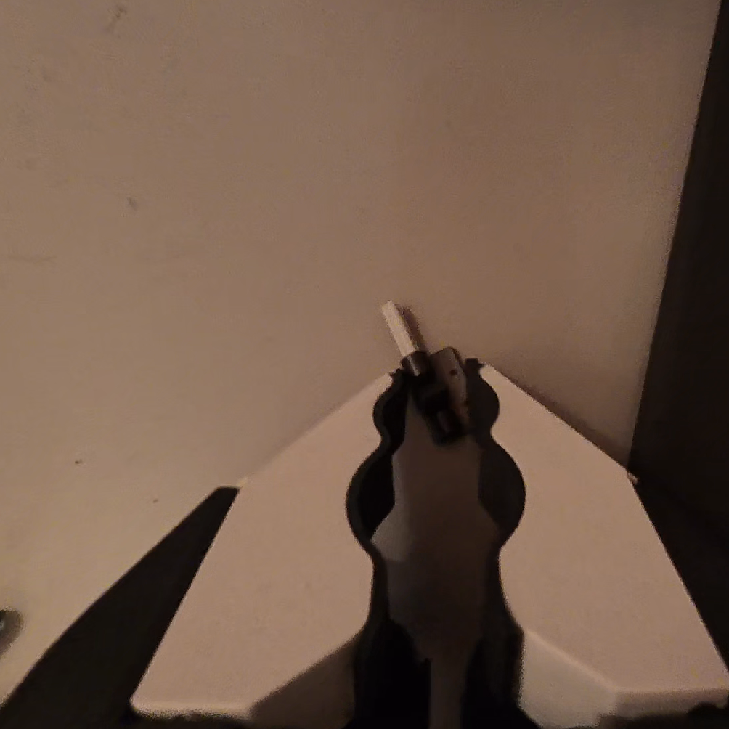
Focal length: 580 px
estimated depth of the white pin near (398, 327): 157mm
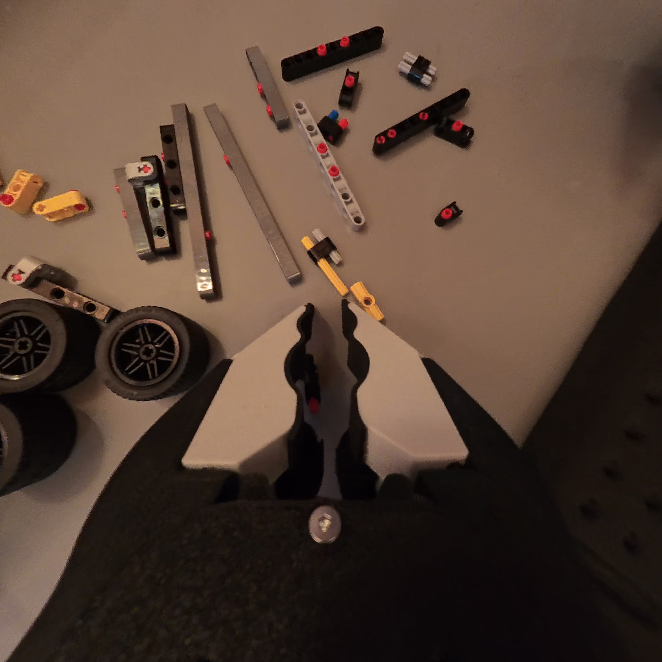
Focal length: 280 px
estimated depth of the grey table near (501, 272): 166mm
